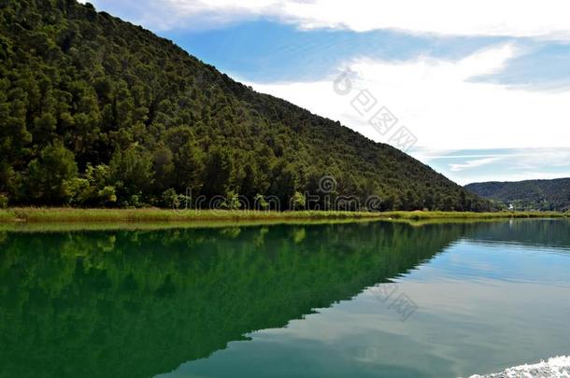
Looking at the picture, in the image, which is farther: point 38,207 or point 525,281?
point 38,207

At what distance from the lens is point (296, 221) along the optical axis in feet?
256

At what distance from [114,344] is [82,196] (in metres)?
50.2

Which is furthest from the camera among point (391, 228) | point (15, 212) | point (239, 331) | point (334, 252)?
point (391, 228)

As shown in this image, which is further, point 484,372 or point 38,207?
point 38,207

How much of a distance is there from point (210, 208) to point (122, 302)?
60.6 metres

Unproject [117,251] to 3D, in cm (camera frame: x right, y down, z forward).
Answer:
(-1007, 376, 2756)

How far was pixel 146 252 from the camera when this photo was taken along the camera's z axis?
27.8m

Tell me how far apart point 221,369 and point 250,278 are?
440 inches

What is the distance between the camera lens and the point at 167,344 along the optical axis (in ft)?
36.1

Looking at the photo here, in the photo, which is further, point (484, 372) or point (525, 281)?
point (525, 281)

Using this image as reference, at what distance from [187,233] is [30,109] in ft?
118

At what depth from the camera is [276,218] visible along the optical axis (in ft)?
257

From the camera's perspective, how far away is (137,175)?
214 feet

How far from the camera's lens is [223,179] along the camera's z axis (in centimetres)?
7775

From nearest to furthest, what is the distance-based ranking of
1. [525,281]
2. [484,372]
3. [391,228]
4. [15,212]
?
[484,372] < [525,281] < [15,212] < [391,228]

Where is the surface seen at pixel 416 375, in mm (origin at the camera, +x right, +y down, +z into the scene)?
(2737, 3897, 9570)

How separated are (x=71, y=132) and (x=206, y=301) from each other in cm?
6335

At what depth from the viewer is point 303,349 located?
10.9 meters

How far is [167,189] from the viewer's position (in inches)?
2795

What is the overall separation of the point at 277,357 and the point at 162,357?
8.43ft

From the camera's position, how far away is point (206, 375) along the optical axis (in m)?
9.14

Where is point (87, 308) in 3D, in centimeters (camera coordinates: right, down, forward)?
(-600, 363, 1393)
